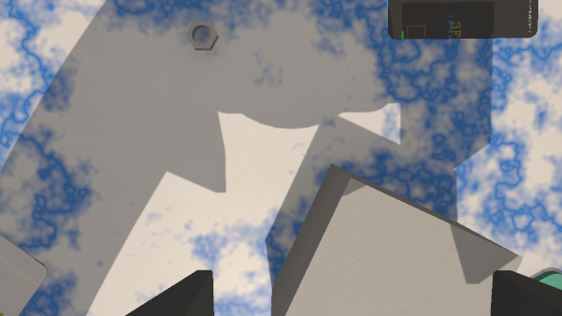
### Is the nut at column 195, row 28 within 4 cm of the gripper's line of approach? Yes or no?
no

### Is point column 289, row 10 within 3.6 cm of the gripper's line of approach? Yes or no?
no

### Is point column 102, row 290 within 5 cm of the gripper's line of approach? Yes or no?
no

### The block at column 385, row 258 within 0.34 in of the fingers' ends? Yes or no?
no

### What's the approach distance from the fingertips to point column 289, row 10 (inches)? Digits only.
2.9

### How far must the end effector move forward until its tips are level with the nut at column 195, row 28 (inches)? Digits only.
2.7

